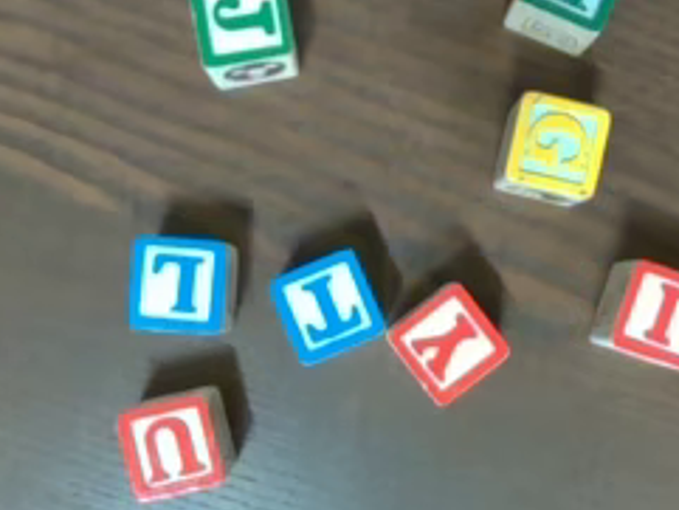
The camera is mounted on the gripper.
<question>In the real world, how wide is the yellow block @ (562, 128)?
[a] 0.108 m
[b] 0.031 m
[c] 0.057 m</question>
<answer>b</answer>
